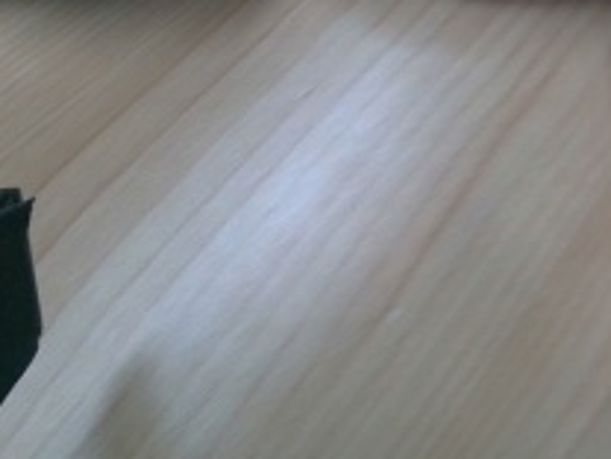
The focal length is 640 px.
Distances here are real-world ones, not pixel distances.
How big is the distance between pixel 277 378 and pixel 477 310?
0.145 ft

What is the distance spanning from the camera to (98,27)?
0.526 feet

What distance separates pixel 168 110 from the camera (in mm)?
151

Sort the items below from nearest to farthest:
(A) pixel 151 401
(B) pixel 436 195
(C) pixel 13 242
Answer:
(C) pixel 13 242 → (A) pixel 151 401 → (B) pixel 436 195

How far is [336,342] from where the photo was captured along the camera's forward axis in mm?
130

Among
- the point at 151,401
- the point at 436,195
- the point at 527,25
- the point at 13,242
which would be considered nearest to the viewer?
the point at 13,242

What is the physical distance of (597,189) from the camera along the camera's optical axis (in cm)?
14.8

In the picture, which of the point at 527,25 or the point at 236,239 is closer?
the point at 236,239

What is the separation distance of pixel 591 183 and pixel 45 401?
0.418ft

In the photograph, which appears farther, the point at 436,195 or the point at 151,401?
the point at 436,195

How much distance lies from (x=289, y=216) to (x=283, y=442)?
4.8 centimetres

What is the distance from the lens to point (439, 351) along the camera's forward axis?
0.428ft

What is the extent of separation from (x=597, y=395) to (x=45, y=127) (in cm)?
13.4

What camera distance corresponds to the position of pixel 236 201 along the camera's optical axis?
142 mm

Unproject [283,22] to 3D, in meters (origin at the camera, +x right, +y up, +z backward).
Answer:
(-0.006, 0.053, -0.164)

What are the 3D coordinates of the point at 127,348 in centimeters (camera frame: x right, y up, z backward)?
(-3.6, -2.4, -12.8)

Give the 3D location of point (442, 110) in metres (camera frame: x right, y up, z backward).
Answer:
(0.033, 0.029, -0.155)

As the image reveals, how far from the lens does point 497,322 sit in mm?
134

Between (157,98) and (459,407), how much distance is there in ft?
0.319

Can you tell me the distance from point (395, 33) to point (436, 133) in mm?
31

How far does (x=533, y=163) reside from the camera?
150 mm

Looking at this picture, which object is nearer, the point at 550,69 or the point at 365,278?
the point at 365,278

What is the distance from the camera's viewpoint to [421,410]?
0.126 m
